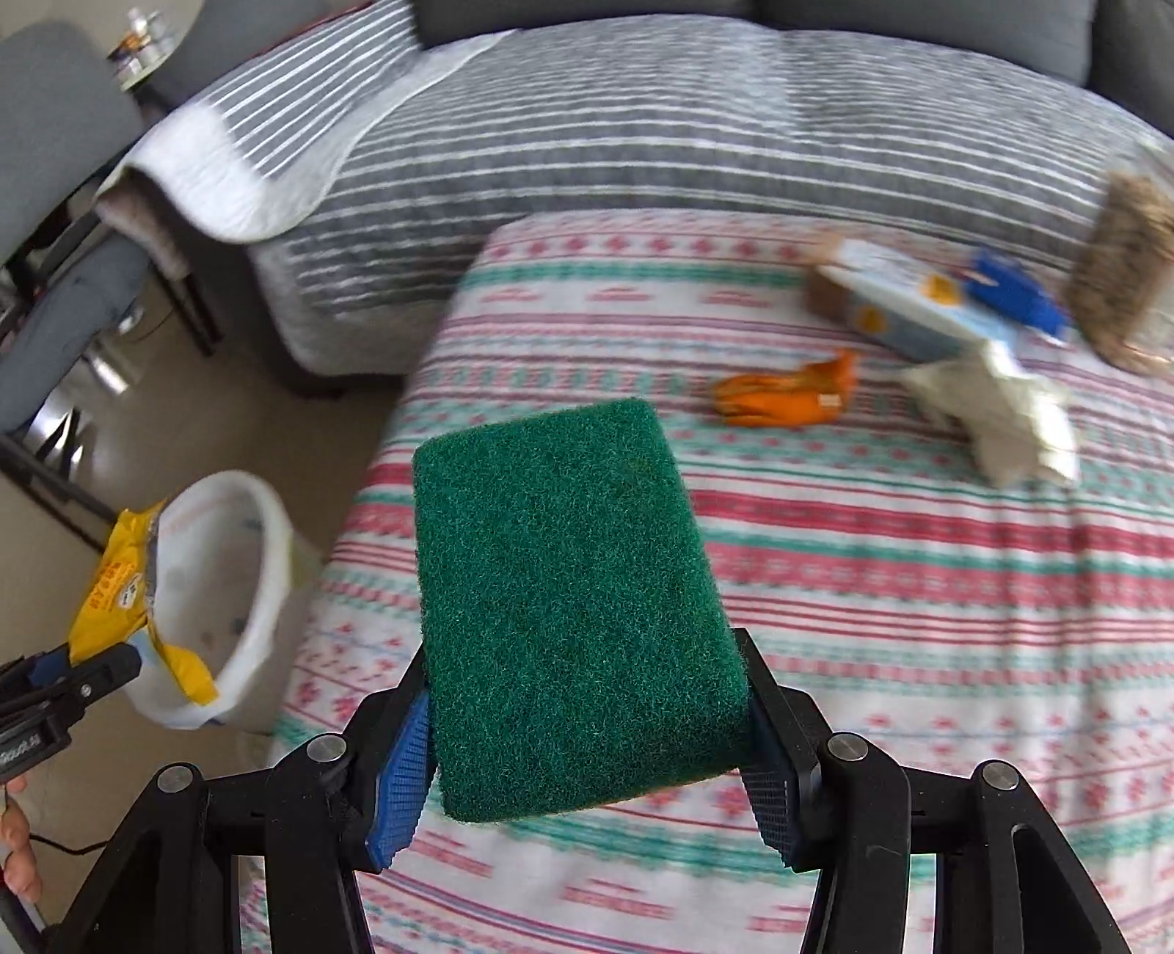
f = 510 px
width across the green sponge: 6.1 centimeters
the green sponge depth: 9.2 centimeters
